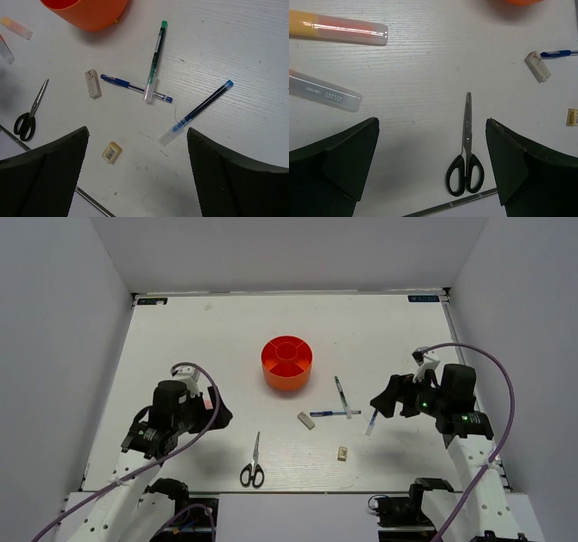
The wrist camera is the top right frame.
The axial distance from the jaws to the scissors @ (466, 148) is five centimetres.
The lateral correction needed for the scissors @ (466, 148) is to the right.
